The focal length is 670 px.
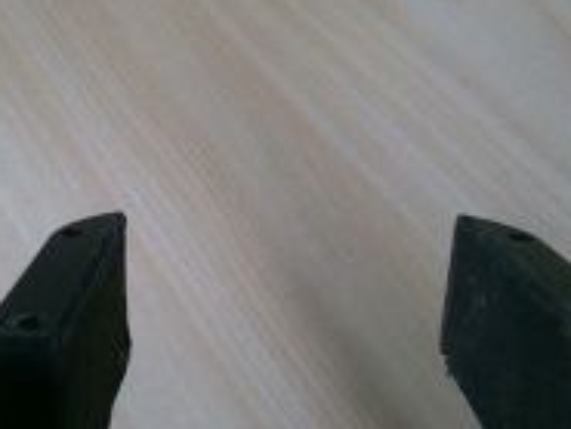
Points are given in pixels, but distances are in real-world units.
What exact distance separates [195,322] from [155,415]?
0.081 feet

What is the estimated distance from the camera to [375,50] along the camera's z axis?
175mm

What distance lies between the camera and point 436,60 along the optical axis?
0.17 m

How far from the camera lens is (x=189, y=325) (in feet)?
0.55

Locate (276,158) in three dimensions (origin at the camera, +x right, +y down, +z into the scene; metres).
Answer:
(-0.003, -0.014, 0.173)

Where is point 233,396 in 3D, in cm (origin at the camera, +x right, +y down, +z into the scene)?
(-1.3, 4.4, 16.2)

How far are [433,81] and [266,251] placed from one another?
5.9 centimetres

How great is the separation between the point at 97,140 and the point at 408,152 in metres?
0.08

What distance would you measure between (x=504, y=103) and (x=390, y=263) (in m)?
0.05

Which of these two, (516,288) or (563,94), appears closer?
(516,288)

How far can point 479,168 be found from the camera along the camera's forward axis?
0.542 feet

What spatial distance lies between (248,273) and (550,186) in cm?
7.4

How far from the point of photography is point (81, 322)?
75 mm

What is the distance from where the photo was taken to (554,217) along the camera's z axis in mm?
160

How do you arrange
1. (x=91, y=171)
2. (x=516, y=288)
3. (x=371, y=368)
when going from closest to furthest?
(x=516, y=288) → (x=371, y=368) → (x=91, y=171)

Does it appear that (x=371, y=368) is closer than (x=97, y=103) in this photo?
Yes

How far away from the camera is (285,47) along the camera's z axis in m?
0.18

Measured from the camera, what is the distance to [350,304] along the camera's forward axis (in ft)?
0.53

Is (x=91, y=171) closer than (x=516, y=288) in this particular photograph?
No

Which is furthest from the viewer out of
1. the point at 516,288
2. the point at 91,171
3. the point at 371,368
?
the point at 91,171

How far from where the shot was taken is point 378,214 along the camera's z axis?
0.545 feet

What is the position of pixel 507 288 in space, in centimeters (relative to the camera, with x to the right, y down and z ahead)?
(2.7, 0.9, 8.6)

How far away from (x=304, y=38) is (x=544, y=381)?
0.401 feet
